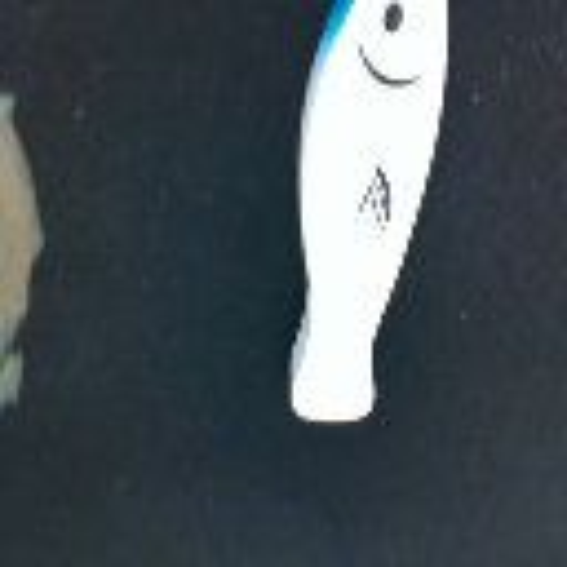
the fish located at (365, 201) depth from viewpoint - 13 cm
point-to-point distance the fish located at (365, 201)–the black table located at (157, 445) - 9 cm
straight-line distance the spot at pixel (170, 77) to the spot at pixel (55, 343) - 7 cm
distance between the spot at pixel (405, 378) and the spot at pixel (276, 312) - 4 cm
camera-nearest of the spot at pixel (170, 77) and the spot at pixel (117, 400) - the spot at pixel (170, 77)
